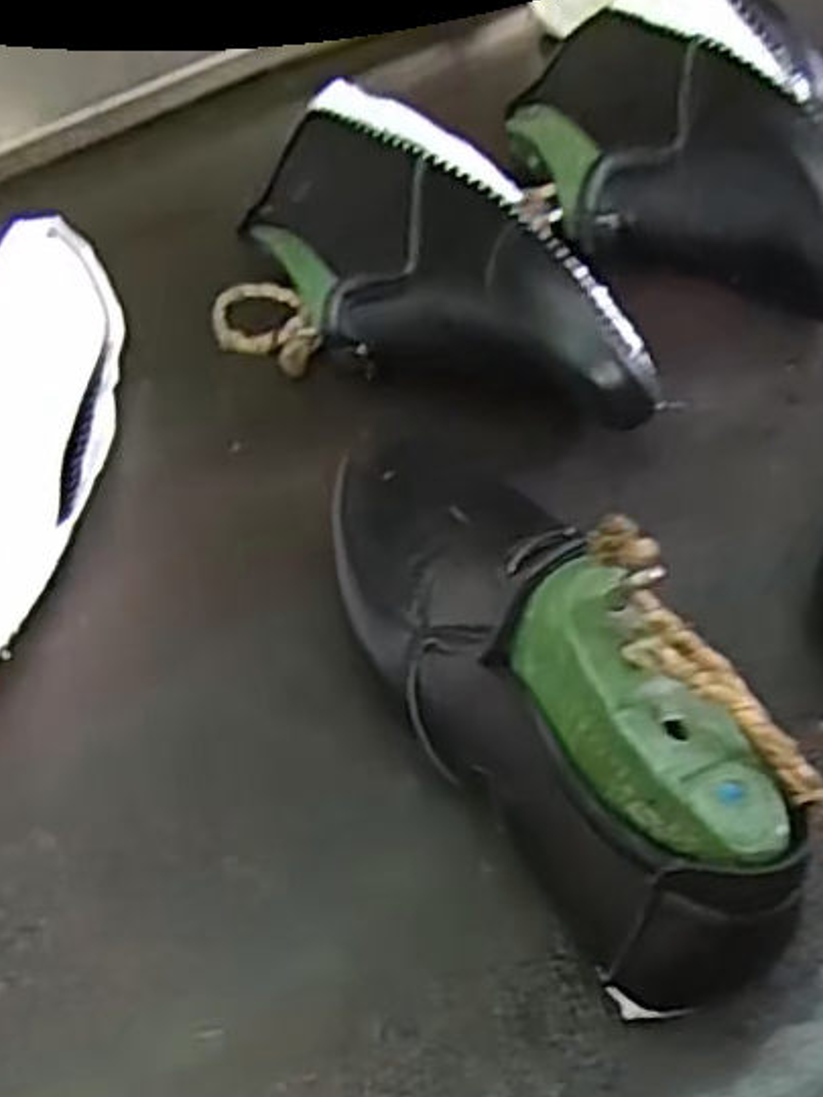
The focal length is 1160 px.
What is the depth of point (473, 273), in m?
0.507
